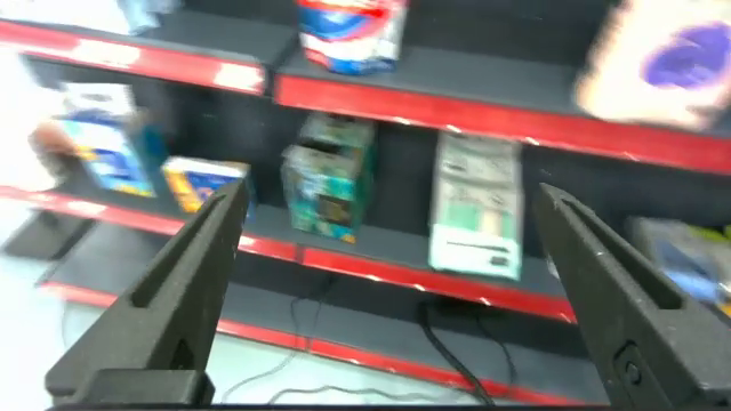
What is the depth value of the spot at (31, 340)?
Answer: 105.5 centimetres.
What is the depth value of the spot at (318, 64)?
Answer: 53.2 centimetres.
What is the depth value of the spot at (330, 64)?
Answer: 51.6 centimetres.
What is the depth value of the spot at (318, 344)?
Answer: 99.5 centimetres.
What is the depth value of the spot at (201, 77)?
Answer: 52.4 centimetres.
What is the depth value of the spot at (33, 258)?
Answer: 121.1 centimetres.
